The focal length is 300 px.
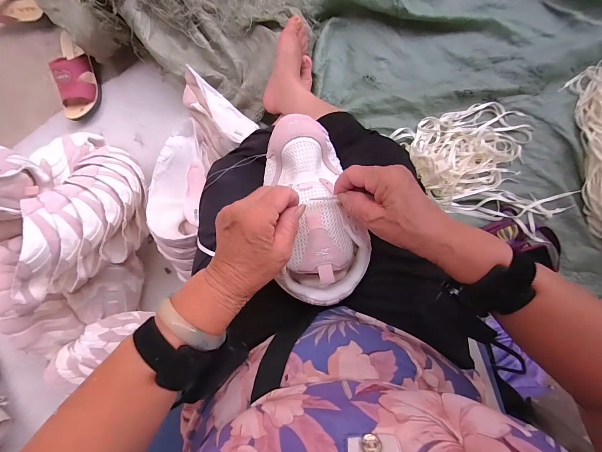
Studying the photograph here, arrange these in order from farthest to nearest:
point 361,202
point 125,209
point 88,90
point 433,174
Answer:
point 88,90, point 433,174, point 125,209, point 361,202

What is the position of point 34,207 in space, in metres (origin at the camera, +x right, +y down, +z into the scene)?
(-0.472, -0.033, 0.525)

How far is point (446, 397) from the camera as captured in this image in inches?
8.76

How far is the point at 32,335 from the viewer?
23.62 inches

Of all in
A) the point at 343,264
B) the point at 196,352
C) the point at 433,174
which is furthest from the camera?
the point at 433,174

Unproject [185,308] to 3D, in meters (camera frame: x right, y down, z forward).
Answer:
(-0.096, 0.068, 0.247)

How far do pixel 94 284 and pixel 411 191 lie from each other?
67.2 centimetres

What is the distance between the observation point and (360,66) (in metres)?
0.75

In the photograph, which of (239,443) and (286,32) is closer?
(239,443)

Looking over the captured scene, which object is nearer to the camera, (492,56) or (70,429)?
(70,429)

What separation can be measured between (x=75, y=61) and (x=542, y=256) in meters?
1.22

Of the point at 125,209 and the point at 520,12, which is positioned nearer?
the point at 125,209

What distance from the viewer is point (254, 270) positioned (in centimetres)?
25.4

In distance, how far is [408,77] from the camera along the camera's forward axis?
728mm

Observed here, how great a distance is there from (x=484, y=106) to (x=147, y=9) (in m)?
0.80

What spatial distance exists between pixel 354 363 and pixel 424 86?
689 millimetres

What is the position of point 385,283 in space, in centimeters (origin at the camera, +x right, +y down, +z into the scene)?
(11.4, 7.7, 39.7)

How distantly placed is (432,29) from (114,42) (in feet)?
2.49

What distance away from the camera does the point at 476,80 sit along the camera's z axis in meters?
0.73

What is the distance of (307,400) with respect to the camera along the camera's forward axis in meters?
0.23

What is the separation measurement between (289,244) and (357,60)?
660 mm

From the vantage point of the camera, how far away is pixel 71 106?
739 mm

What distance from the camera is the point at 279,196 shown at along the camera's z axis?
265mm
